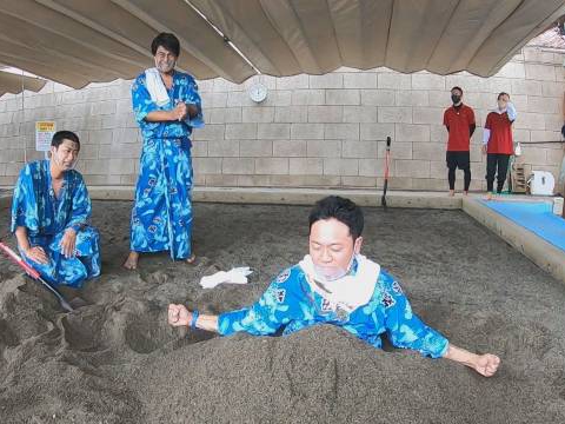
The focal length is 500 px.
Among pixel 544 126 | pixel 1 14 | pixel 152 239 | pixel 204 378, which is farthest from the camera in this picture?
pixel 544 126

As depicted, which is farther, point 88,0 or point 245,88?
point 245,88

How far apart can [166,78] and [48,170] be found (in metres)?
0.98

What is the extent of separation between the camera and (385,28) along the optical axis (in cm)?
440

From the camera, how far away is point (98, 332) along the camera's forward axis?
2.18 m

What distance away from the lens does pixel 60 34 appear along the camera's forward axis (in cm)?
440

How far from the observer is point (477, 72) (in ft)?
18.1

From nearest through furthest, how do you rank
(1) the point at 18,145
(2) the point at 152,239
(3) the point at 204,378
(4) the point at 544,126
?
(3) the point at 204,378 < (2) the point at 152,239 < (4) the point at 544,126 < (1) the point at 18,145

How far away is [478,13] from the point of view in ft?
12.6

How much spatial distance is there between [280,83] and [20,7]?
545 centimetres

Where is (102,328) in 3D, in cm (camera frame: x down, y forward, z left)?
(51, 221, 79)

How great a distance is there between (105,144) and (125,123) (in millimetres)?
588

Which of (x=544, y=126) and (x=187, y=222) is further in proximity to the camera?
(x=544, y=126)

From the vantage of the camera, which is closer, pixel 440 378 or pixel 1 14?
pixel 440 378

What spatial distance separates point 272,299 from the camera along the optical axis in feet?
6.14

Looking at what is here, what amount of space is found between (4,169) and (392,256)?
9.91 metres

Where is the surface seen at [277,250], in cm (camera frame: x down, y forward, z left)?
(30, 394, 4)

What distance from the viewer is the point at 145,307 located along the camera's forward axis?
2375mm

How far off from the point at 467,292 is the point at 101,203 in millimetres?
5415

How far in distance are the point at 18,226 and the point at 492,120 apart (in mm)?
5436

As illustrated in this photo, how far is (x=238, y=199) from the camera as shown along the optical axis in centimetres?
704

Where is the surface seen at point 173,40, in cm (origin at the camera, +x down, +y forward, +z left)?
(-108, 315, 68)

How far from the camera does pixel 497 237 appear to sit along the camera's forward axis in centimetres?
454
